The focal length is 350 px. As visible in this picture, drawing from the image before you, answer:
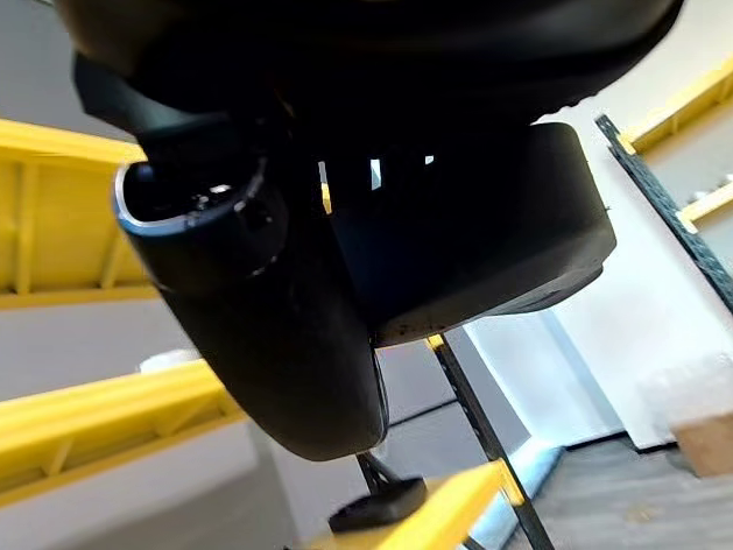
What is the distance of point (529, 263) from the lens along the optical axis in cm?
7.9

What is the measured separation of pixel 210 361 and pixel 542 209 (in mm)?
82

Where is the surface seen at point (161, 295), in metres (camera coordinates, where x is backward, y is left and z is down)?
(-0.068, 0.040, 0.004)

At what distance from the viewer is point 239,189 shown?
65 millimetres

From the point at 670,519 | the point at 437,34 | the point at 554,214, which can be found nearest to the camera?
the point at 437,34

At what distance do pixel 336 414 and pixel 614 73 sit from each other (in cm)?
9.8

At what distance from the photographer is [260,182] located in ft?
0.212

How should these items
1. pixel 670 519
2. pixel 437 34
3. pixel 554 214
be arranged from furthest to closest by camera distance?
pixel 670 519 → pixel 554 214 → pixel 437 34

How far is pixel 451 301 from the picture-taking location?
84mm

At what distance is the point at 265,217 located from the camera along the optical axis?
65mm

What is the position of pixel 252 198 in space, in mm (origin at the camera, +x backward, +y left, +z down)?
(-63, 20, -14)

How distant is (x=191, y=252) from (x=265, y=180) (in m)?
0.018

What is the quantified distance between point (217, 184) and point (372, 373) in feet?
0.194

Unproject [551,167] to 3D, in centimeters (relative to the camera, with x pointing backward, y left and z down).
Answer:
(-7.6, -3.9, -2.3)

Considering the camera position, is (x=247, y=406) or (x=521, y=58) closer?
(x=521, y=58)

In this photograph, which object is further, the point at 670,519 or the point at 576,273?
the point at 670,519

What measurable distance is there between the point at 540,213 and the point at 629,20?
3.9 centimetres

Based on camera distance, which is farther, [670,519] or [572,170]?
[670,519]

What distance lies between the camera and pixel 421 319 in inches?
3.42

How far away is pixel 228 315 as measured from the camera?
0.071 meters

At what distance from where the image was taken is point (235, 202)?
0.062 m

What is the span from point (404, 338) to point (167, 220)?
0.060 meters

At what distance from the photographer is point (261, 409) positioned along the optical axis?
8.7 cm
